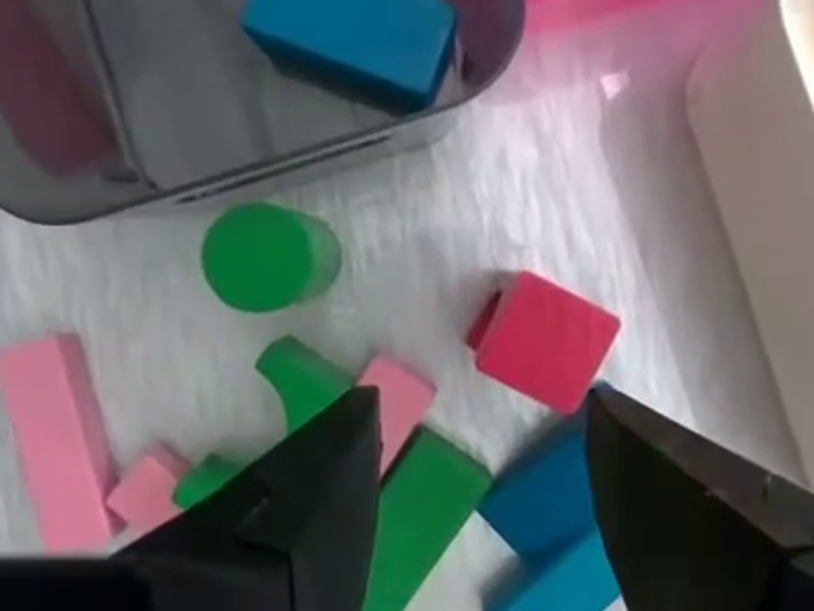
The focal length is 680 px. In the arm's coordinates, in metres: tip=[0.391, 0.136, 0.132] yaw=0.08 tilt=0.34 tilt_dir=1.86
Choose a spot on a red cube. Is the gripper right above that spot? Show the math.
Red cube: at (547, 338)
Going straight down, the gripper lands at: (483, 363)
Error right in the picture ≈ 0.017 m
Error up in the picture ≈ 0.007 m
Picture right, in the arm's axes = (cos(yaw), sin(yaw)) = (cos(0.08), sin(0.08)) = (0.997, 0.080)
Picture up, in the arm's axes = (-sin(yaw), cos(yaw)) = (-0.080, 0.997)
Move = error right * picture right + error up * picture up = 0.017 * (0.997, 0.080) + 0.007 * (-0.080, 0.997) = (0.016, 0.008) m
Target = tip + move = (0.391, 0.136) + (0.016, 0.008) = (0.407, 0.144) m
Length of the move = sqrt(0.016^2 + 0.008^2) = 0.018 m
Lined up (within 0.02 m)? 0.018 < 0.02, so yes
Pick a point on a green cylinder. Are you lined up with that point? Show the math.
Green cylinder: at (268, 255)
Going straight down, the gripper lands at: (483, 363)
Error right in the picture ≈ -0.057 m
Error up in the picture ≈ 0.029 m
Picture right, in the arm's axes = (cos(yaw), sin(yaw)) = (cos(0.08), sin(0.08)) = (0.997, 0.080)
Picture up, in the arm's axes = (-sin(yaw), cos(yaw)) = (-0.080, 0.997)
Move = error right * picture right + error up * picture up = -0.057 * (0.997, 0.080) + 0.029 * (-0.080, 0.997) = (-0.059, 0.024) m
Target = tip + move = (0.391, 0.136) + (-0.059, 0.024) = (0.332, 0.160) m
Length of the move = sqrt((-0.059)^2 + 0.024^2) = 0.064 m
Lined up (within 0.02 m)? 0.064 >= 0.02, so no
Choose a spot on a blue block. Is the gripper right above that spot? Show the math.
Blue block: at (351, 21)
Going straight down, the gripper lands at: (483, 363)
Error right in the picture ≈ -0.040 m
Error up in the picture ≈ 0.101 m
Picture right, in the arm's axes = (cos(yaw), sin(yaw)) = (cos(0.08), sin(0.08)) = (0.997, 0.080)
Picture up, in the arm's axes = (-sin(yaw), cos(yaw)) = (-0.080, 0.997)
Move = error right * picture right + error up * picture up = -0.040 * (0.997, 0.080) + 0.101 * (-0.080, 0.997) = (-0.048, 0.097) m
Target = tip + move = (0.391, 0.136) + (-0.048, 0.097) = (0.343, 0.233) m
Length of the move = sqrt((-0.048)^2 + 0.097^2) = 0.108 m
Lined up (within 0.02 m)? 0.108 >= 0.02, so no
